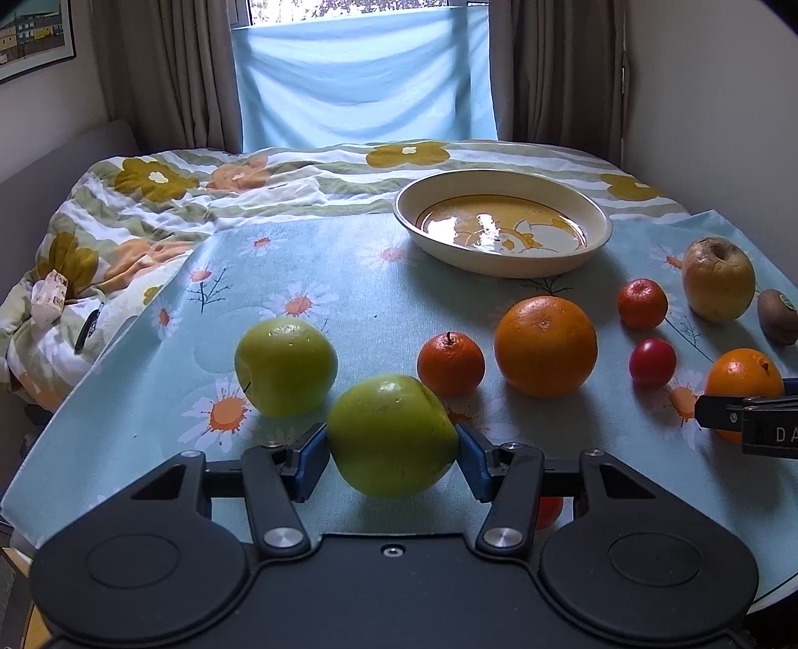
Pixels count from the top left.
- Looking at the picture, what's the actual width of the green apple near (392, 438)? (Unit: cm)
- roughly 4.6 cm
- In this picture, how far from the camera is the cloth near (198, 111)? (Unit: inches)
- roughly 47.1 in
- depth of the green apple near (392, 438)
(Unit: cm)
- roughly 12.8 cm
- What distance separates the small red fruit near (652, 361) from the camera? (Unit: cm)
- roughly 18.3 cm
